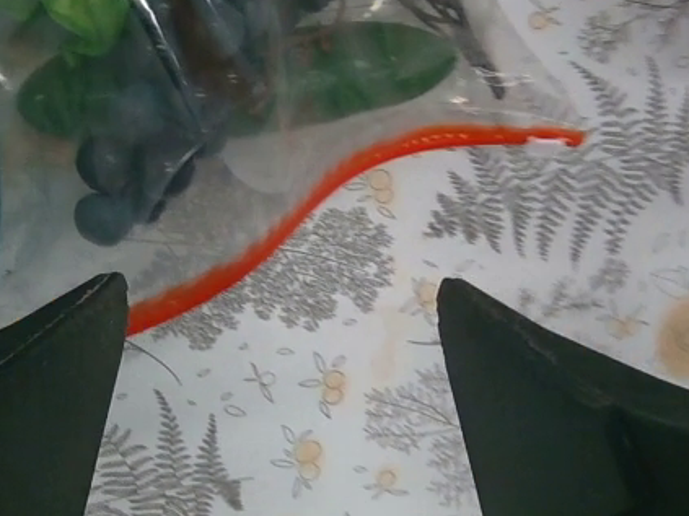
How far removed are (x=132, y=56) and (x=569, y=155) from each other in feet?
0.737

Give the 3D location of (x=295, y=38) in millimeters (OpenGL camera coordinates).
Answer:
(-18, 81, -230)

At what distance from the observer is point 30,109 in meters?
0.215

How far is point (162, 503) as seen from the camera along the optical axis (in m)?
0.292

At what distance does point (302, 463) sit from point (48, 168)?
0.177 meters

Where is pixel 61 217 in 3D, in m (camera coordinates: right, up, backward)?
(-0.119, 0.017, -0.259)

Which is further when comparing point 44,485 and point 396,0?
point 396,0

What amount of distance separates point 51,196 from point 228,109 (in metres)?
0.115

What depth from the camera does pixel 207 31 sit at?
6.71 inches

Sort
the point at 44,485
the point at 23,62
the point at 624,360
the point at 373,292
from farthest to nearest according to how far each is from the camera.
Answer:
the point at 624,360, the point at 373,292, the point at 23,62, the point at 44,485

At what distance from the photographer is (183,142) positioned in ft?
0.604

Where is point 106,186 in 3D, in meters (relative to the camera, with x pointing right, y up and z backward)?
(-0.072, 0.022, -0.188)

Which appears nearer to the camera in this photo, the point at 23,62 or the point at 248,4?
the point at 248,4

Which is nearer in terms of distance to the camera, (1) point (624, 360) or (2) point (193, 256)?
(2) point (193, 256)

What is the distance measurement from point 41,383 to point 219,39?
0.366 feet

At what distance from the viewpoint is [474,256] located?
0.315 metres

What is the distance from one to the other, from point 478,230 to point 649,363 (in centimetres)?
12.4

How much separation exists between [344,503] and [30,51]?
24.4cm

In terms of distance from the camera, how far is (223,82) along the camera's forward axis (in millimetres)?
181

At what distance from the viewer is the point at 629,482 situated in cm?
7.2

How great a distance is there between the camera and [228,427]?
295mm

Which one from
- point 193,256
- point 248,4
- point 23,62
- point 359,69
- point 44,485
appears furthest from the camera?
point 193,256

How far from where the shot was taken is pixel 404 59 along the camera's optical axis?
25.2 cm
